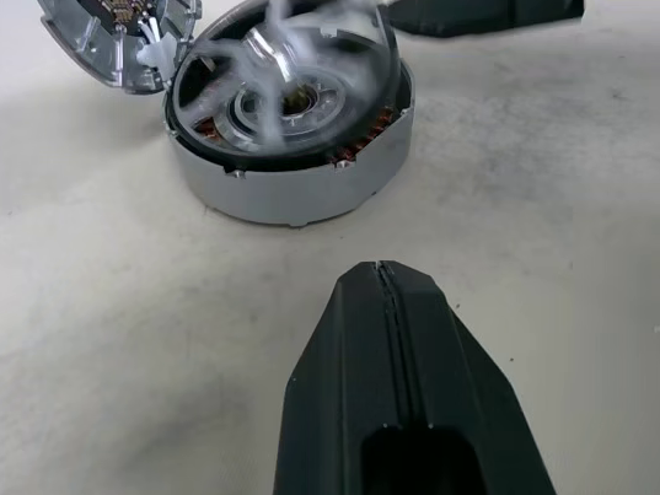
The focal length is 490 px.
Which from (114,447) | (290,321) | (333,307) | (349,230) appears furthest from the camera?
(349,230)

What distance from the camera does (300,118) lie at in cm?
17.4

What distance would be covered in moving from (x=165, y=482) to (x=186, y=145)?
0.10 meters

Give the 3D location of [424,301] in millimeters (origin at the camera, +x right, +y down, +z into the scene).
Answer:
(15, 8, 76)

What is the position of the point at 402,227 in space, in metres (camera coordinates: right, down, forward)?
(0.025, -0.007, 0.169)

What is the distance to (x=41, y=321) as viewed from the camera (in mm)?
156

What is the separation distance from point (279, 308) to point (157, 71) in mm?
102

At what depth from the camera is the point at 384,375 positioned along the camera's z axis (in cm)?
6.4

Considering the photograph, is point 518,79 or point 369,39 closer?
point 369,39

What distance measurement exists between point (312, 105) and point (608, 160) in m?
0.11

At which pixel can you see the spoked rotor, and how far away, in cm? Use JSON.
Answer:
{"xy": [282, 76], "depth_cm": 18.3}

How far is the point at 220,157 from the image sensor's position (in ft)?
0.53

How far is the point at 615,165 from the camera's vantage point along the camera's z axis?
0.18 meters

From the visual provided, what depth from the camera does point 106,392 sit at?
13.9 cm

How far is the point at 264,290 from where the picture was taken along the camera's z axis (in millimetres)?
157

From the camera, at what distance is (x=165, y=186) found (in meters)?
0.19

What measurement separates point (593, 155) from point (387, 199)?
81 millimetres

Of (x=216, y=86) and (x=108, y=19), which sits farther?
(x=216, y=86)
